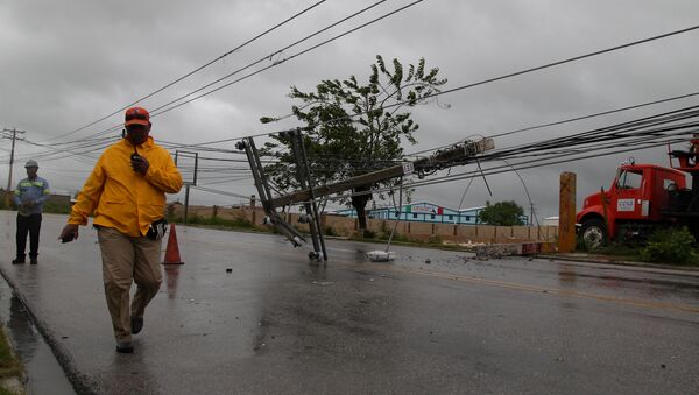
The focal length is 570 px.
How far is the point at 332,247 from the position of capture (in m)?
18.0

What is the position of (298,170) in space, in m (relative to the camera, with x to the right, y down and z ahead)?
(-1.11, -0.59, 12.51)

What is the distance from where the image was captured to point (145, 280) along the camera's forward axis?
4789mm

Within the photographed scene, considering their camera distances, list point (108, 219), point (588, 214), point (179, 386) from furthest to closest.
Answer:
point (588, 214) → point (108, 219) → point (179, 386)

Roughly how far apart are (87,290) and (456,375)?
213 inches

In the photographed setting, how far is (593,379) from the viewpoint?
4.16m

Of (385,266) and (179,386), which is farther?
(385,266)

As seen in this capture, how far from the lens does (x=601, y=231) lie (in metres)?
18.5

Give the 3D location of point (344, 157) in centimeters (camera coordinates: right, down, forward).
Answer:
(-27, -205, 2958)

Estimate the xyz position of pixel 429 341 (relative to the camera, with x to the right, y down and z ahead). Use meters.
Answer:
(0.72, 1.31, 5.19)

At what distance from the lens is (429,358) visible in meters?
4.64

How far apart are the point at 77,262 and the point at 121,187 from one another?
274 inches

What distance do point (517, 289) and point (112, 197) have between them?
6.10 meters

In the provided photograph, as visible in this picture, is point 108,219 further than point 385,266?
No

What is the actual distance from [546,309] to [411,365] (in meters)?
3.08

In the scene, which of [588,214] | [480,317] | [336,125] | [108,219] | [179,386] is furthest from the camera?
[336,125]

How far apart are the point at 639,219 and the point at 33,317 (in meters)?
16.9

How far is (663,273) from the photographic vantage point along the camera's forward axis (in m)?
12.9

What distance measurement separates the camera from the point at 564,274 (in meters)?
11.3

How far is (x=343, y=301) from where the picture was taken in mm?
7230

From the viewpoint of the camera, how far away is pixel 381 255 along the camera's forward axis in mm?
12898

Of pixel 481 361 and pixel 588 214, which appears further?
pixel 588 214

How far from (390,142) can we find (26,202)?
21.9m
